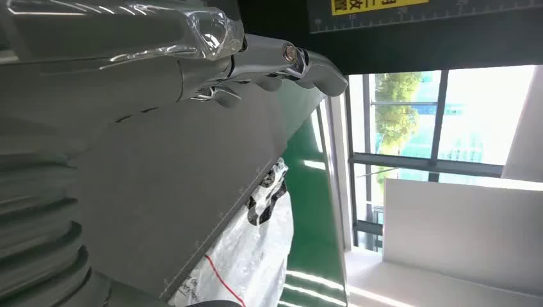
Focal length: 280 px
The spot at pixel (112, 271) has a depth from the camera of 0.225 metres.
